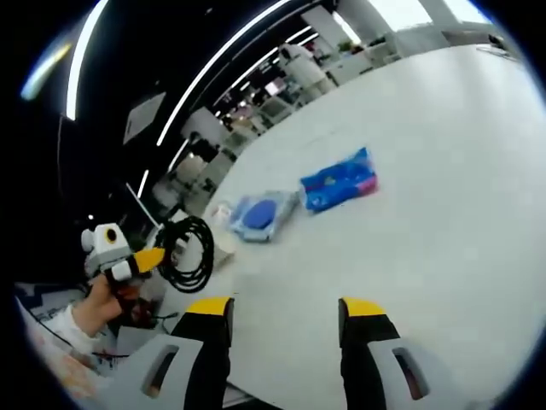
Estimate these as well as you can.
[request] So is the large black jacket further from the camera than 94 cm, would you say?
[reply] I can't spot any large black jacket.
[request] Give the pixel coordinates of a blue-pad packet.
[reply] (260, 213)
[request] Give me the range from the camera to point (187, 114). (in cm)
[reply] Relative to the camera, point (187, 114) sits at a depth of 421.1 cm.
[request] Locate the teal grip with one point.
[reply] I can't see the teal grip here.
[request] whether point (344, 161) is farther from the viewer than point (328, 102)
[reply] no
